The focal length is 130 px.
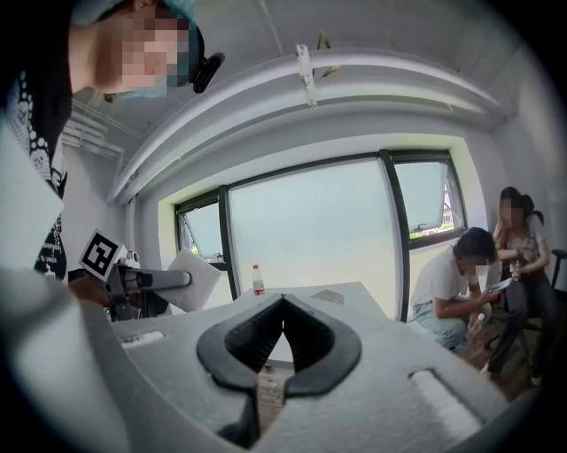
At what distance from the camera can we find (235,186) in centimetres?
139.3

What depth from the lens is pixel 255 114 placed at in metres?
0.767

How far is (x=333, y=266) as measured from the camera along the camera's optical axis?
1162mm

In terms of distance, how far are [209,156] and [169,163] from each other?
0.406 metres

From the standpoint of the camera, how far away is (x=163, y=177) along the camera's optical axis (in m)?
1.285

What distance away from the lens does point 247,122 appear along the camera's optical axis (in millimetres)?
877

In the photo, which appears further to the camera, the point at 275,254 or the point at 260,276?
the point at 275,254

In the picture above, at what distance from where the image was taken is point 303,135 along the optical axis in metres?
0.922

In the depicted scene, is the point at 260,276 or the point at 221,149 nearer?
the point at 260,276

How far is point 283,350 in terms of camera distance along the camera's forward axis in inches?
14.25

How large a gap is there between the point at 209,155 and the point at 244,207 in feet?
2.149

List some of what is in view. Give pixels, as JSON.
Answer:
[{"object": "container", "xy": [326, 298]}]

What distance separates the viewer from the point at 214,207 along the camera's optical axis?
5.131 ft

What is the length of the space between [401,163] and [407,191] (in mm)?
291

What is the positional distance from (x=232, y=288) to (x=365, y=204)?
5.167ft

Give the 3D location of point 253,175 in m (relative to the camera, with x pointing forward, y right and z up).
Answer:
(1.304, -0.313, 0.521)

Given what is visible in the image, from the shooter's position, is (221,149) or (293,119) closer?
(293,119)

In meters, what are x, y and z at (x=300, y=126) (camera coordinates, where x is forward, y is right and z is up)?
(0.931, 0.132, 0.813)
